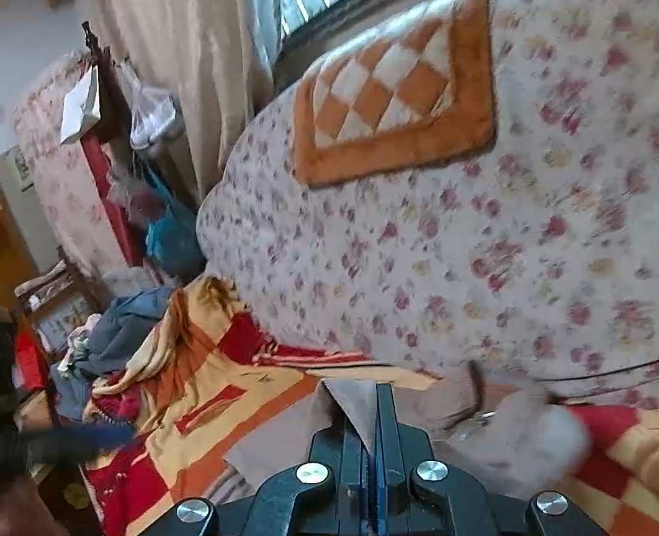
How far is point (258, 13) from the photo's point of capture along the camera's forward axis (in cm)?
79.5

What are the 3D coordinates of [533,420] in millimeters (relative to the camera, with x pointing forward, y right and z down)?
(309, 196, 145)

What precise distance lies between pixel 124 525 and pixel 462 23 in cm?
83.4

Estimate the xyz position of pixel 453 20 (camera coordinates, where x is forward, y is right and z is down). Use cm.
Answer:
(42.4, 16.1, -34.3)

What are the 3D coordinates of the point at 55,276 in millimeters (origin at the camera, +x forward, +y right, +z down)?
(1482, -1307, 15)

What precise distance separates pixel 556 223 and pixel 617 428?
0.239m

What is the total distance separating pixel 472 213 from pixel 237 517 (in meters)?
0.467

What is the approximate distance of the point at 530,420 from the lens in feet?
1.020

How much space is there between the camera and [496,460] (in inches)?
11.81

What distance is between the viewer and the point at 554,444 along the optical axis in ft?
0.912

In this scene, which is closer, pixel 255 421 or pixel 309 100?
pixel 255 421

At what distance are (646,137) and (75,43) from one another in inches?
69.25

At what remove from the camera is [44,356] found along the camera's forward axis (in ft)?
4.355

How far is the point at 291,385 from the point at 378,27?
635mm

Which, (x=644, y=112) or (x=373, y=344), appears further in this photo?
(x=373, y=344)

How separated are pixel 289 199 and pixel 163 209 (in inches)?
26.32

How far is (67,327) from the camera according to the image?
1.442 m

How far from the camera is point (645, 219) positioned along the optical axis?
11.96 inches

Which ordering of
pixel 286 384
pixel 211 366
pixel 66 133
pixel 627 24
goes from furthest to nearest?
pixel 66 133 → pixel 211 366 → pixel 286 384 → pixel 627 24

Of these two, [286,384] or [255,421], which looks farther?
[286,384]

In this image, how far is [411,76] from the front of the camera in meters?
0.480

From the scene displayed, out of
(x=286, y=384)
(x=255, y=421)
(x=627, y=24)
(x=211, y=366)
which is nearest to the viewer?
(x=627, y=24)

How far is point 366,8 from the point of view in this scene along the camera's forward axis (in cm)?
77.9
